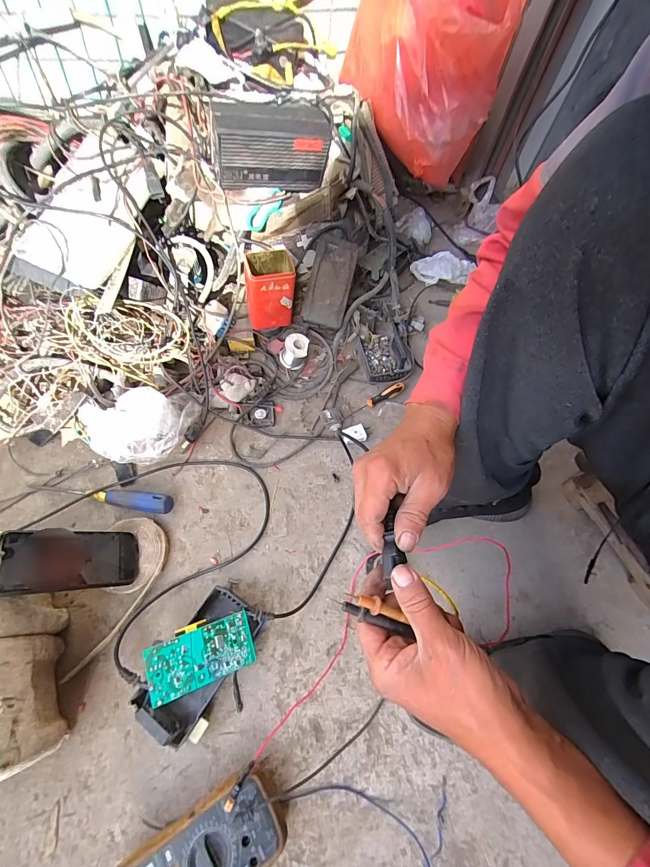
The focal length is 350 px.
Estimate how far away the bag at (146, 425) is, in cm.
62.3
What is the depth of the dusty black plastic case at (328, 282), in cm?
73.0
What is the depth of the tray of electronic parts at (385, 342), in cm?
74.7
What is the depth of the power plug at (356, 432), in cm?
67.2
